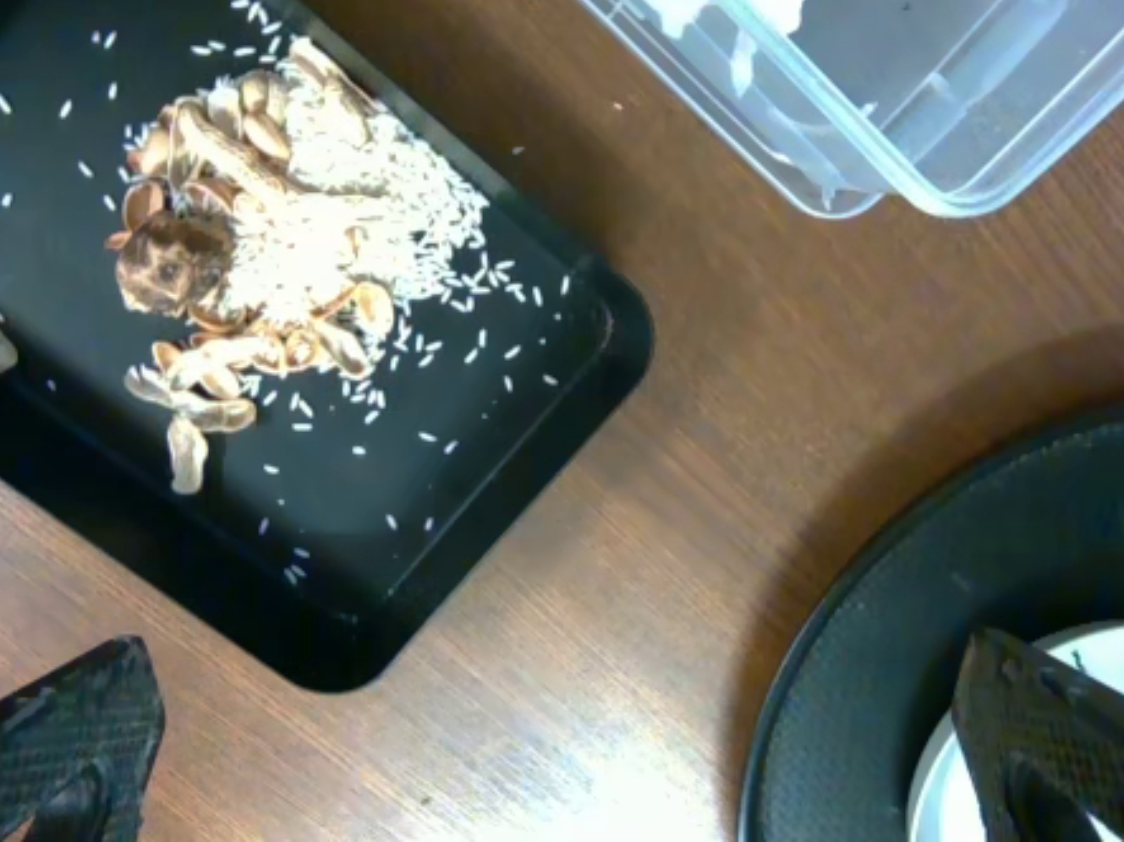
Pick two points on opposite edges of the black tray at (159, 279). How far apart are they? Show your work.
Real span ≈ 19.0 cm
Endpoints: (15, 485), (331, 34)
Apparent span = √((331 − 15)² + (485 − 34)²) = 551 px
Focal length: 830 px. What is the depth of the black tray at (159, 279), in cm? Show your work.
Distance from the camera = focal length × real span ÷ apparent span = 830 × 19.0 ÷ 551 = 28.6 cm
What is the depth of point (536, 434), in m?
0.324
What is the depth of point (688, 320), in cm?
32.4
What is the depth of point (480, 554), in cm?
31.5
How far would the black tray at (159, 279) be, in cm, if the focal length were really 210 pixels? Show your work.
Distance from the camera = focal length × real span ÷ apparent span = 210 × 19.0 ÷ 551 = 7.2 cm
